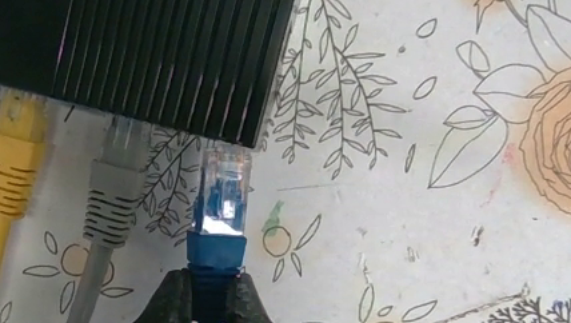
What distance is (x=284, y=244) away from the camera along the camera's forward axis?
0.529 ft

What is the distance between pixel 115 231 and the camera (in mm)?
158

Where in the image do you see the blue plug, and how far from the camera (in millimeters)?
(222, 202), 137 millimeters

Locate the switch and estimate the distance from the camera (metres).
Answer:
(48,10), 0.131 metres

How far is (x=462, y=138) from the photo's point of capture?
162mm

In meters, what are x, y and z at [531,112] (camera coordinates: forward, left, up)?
(0.162, -0.065, 0.012)

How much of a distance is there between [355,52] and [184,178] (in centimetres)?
5.8

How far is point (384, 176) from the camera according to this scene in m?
0.162

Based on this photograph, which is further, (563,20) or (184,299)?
(563,20)

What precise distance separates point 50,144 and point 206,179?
54mm

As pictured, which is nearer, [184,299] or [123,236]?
[184,299]

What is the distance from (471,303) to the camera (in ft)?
0.535

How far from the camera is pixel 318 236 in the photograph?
16.2 centimetres

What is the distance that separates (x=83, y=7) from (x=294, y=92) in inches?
2.34

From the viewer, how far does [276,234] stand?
6.35 inches

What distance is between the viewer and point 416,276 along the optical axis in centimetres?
16.3

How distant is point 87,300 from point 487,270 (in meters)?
0.113

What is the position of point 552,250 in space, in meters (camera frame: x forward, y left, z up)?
(0.163, -0.072, -0.025)
